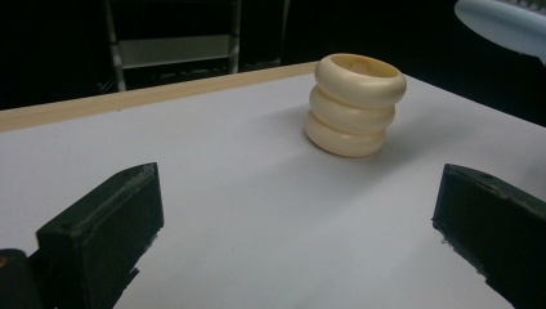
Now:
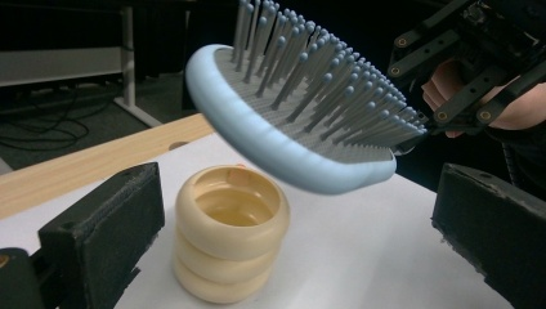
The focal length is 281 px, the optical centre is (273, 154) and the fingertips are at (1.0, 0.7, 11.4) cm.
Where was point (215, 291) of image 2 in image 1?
[328, 135]
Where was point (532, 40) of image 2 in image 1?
out of view
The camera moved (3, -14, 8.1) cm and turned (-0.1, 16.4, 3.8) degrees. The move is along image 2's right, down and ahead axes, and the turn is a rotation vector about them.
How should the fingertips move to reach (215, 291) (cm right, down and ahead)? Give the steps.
Same point in image 1: (328, 135)
Lens distortion: small
Without the rotation = (328, 135) rotated by (0.1, -16.4, -3.8) degrees = (245, 134)
Parallax in y = 134 − 291 = -157 px
Pixels from centre = 134 − 154 = -20 px
Depth = (focal length × move down − pixels from centre × move ahead) ÷ parallax = (281 × (-14) − (-20) × 8.1) ÷ (-157) = (-3934 − (-162)) ÷ (-157) = -3772 ÷ (-157) = 24.0 cm
Right of the camera = (x − centre x) × depth ÷ focal length = (215 − 273) × 24.0 ÷ 281 = -5.0 cm
Down from the camera = (y − centre y) × depth ÷ focal length = (291 − 154) × 24.0 ÷ 281 = 11.7 cm
Offset = (right, down, depth) − fingertips = (-5.0, 11.7, 24.0) − (1.0, 0.7, 11.4) = (-6.0, 11.0, 12.6) cm
Between the fingers? no
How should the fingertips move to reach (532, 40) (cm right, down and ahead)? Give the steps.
Same point in image 1: out of view, so can't triangulate
Depth ≈ 15.8 cm
Right of the camera ≈ 14.7 cm
Down from the camera ≈ -6.5 cm
Offset = (right, down, depth) − fingertips = (14.7, -6.5, 15.8) − (1.0, 0.7, 11.4) = (13.7, -7.2, 4.4) cm
Between the fingers? no
